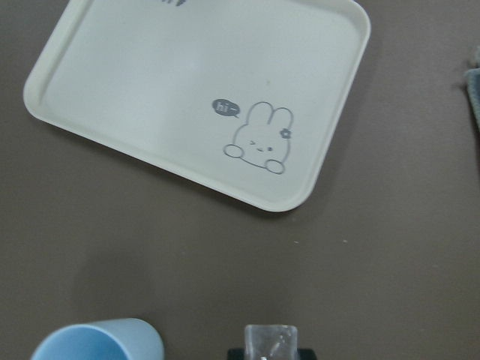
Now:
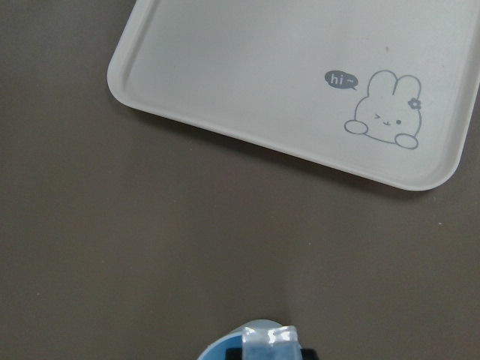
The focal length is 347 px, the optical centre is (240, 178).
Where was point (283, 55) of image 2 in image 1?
[180, 82]
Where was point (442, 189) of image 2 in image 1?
[300, 211]
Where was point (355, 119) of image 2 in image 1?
[233, 144]
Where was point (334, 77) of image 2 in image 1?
[219, 105]
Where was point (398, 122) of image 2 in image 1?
[270, 149]
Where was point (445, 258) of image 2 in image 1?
[294, 271]
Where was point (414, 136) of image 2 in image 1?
[282, 162]
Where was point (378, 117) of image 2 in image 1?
[253, 143]
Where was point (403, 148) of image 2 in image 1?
[271, 172]
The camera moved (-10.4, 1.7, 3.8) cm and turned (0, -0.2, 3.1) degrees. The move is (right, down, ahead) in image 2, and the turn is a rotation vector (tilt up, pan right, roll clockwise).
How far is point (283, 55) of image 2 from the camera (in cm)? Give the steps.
In image 1: (180, 82)
Lens distortion: small
Without the rotation = (180, 82) rotated by (0, 0.2, -3.1) degrees = (176, 85)
Disparity in x = 176 - 283 = -107 px
Pixels from centre = 176 - 240 = -64 px
Depth = (focal length * move right - pixels from centre * move ahead) / disparity = (347 * (-10.4) - (-64) * 3.8) / (-107) = (-3608.8 - (-243.2)) / (-107) = -3365.6 / (-107) = 31.5 cm
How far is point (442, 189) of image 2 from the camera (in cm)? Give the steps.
In image 1: (300, 211)
Lens distortion: small
Without the rotation = (300, 211) rotated by (0, 0.2, -3.1) degrees = (303, 208)
Disparity in x = 303 - 442 = -139 px
Pixels from centre = 303 - 240 = 63 px
Depth = (focal length * move right - pixels from centre * move ahead) / disparity = (347 * (-10.4) - 63 * 3.8) / (-139) = (-3608.8 - 239.4) / (-139) = -3848.2 / (-139) = 27.7 cm
